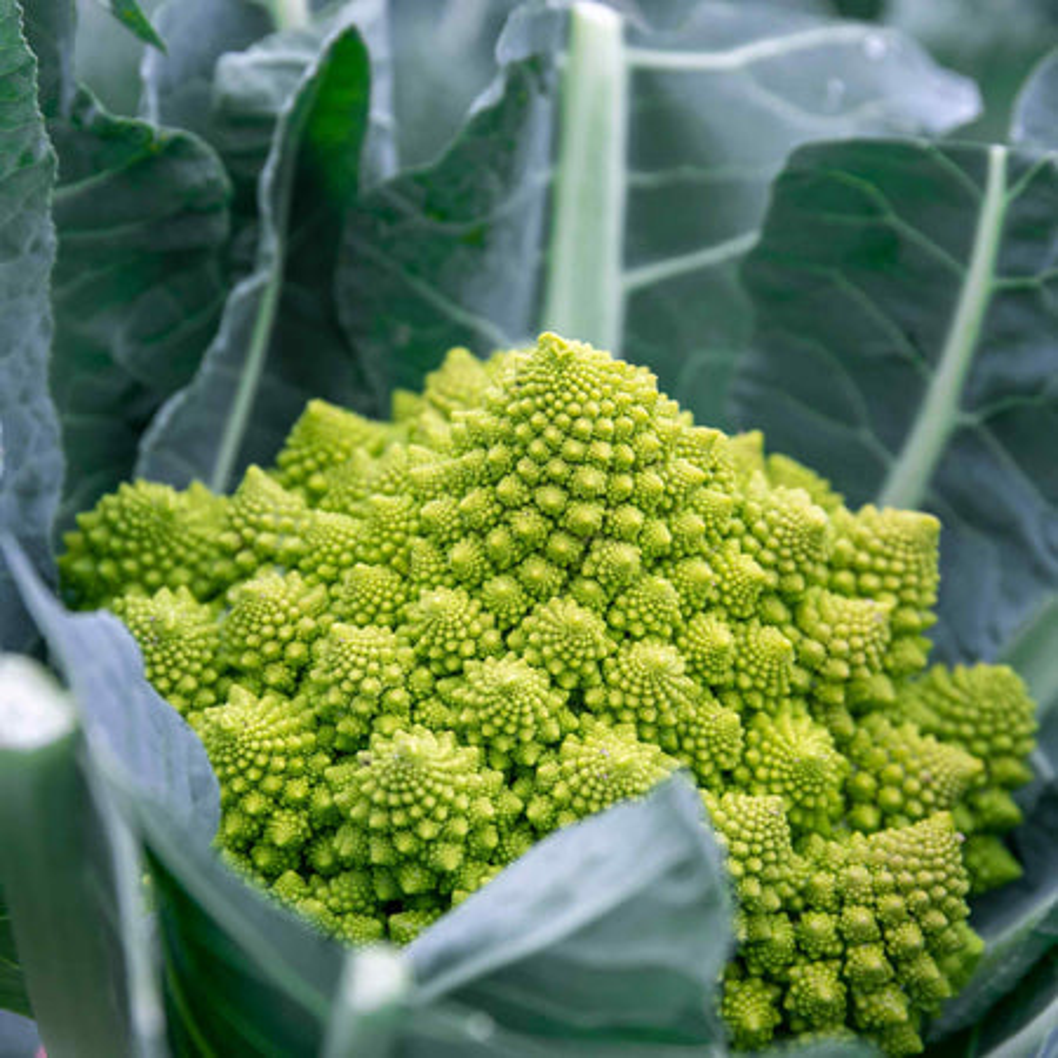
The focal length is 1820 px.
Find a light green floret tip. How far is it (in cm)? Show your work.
Location: (146, 546)
Edge pixels: (59, 565), (222, 527)
Size in the image = sqrt((222 - 59)**2 + (565 - 527)**2) = 167 px
Real size ~ 2.8 cm
Depth = focal length * real size / size in the image = 1820 * 2.8 / 167 = 30.5 cm
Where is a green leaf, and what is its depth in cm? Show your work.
Location: (280, 292)
Edge pixels: (215, 485), (356, 34)
Size in the image = sqrt((356 - 215)**2 + (485 - 34)**2) = 473 px
Real size ~ 8.9 cm
Depth = focal length * real size / size in the image = 1820 * 8.9 / 473 = 34.2 cm
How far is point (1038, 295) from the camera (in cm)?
33.9
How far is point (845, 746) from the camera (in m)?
0.31
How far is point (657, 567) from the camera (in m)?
0.29
